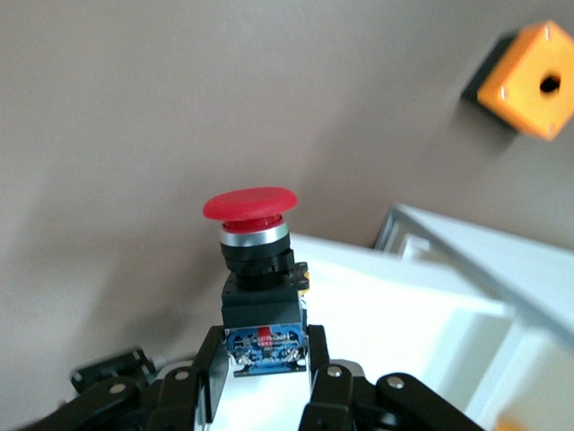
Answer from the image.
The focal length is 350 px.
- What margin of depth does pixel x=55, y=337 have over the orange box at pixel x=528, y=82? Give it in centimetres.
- About 11.6 cm further away.
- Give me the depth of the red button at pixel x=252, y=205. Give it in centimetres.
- About 14.2 cm.
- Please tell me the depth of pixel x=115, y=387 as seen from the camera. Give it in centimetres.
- 10.7 cm or so.
